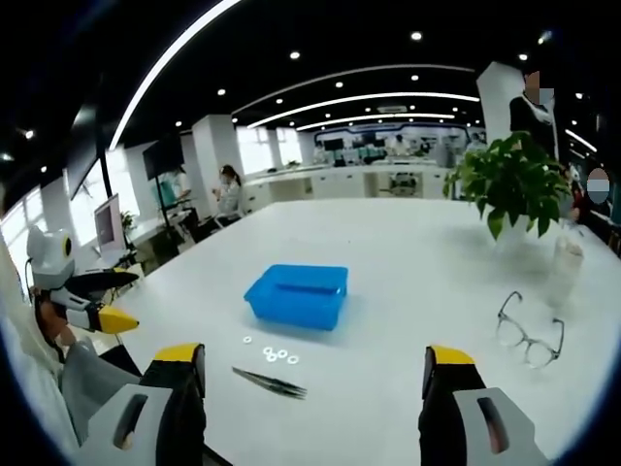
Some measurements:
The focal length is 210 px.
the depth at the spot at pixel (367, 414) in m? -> 0.178
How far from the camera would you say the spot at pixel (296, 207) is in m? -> 1.118
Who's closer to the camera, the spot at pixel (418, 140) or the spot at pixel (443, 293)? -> spot at pixel (443, 293)
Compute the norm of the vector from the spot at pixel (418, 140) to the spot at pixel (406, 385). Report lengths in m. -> 5.959
